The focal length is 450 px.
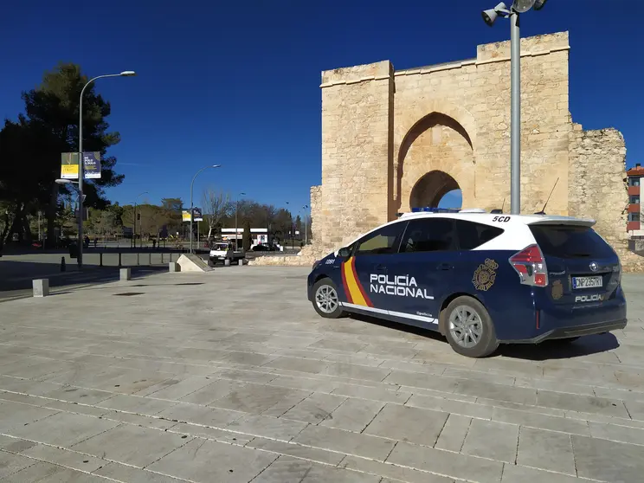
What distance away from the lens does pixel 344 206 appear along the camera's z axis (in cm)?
2564

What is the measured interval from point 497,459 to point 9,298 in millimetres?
13090

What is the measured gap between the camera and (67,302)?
10.8 m

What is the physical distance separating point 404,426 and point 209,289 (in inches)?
416

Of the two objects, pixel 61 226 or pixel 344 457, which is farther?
pixel 61 226

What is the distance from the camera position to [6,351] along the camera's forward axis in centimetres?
590

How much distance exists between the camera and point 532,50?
2155cm

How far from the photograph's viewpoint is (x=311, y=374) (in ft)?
15.5

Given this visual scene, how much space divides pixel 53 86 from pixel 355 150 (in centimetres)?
3616

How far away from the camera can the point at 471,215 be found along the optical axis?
5531 mm

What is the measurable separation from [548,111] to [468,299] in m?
20.0

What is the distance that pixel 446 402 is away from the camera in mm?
3893

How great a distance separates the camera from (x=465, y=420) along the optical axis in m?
3.51

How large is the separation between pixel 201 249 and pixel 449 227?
55.6 m

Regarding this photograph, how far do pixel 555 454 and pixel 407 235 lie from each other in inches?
145

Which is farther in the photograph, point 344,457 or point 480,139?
point 480,139

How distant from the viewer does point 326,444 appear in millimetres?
3117

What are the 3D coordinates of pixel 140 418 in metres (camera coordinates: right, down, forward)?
(-1.45, 1.42, 3.58)

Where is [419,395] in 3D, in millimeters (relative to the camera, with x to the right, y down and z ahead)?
(888, 1401, 4082)

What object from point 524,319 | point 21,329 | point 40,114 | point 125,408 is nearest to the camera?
point 125,408

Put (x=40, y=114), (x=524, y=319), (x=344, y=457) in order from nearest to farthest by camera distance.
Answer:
(x=344, y=457) < (x=524, y=319) < (x=40, y=114)

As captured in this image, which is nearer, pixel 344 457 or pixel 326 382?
pixel 344 457

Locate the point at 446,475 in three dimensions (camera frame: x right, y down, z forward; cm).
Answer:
(75, 141, 270)
